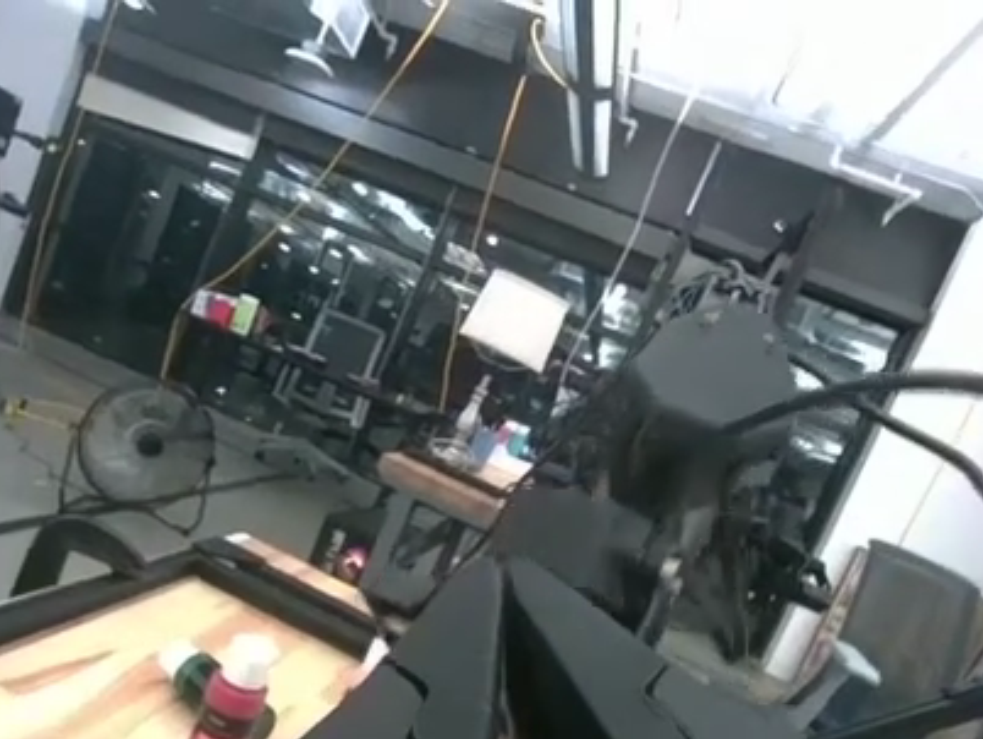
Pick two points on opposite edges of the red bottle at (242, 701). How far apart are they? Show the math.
Actual size: about 3.6 cm
Opposite edges: (205, 689), (265, 709)
Size in the image = sqrt((265 - 205)^2 + (709 - 689)^2) = 63 px
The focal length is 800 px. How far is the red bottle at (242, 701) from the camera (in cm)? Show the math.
Distance from the camera = focal length * actual size / size in the image = 800 * 3.6 / 63 = 45.7 cm
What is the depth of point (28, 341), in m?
4.26
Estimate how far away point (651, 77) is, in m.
3.66
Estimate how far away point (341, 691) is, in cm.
67.3
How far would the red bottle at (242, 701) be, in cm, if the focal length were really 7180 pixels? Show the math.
Distance from the camera = focal length * actual size / size in the image = 7180 * 3.6 / 63 = 410.3 cm
